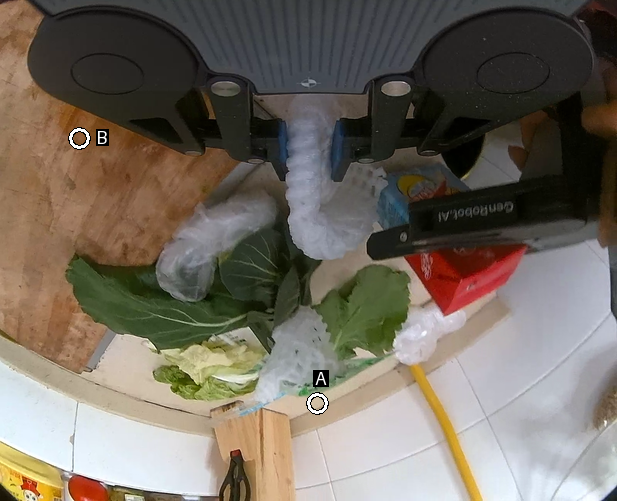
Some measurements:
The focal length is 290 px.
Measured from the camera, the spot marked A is 51.2 cm away.
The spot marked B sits 12.6 cm from the camera.
